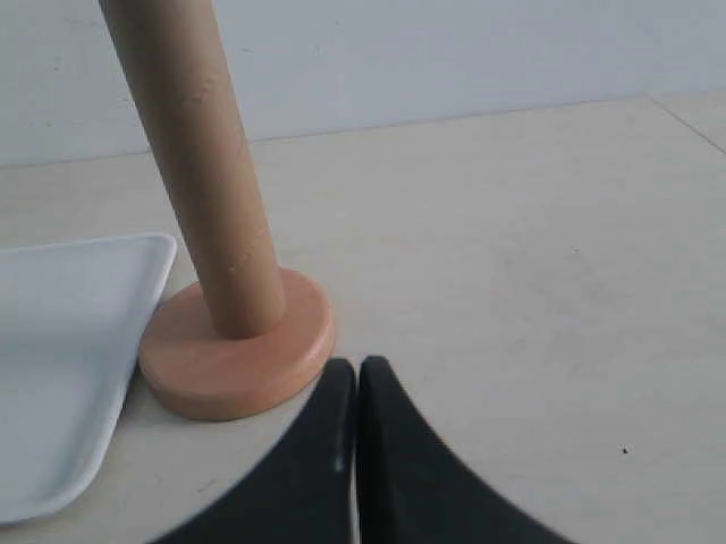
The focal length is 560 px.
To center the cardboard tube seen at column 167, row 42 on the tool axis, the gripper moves 0.085 m to the left and 0.071 m up.
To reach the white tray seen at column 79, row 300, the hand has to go left.
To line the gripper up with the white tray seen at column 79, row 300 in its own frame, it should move 0.215 m to the left and 0.118 m down.
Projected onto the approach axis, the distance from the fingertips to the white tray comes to 0.299 m.
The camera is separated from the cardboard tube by 0.255 m.
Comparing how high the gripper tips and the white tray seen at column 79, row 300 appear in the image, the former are lower.
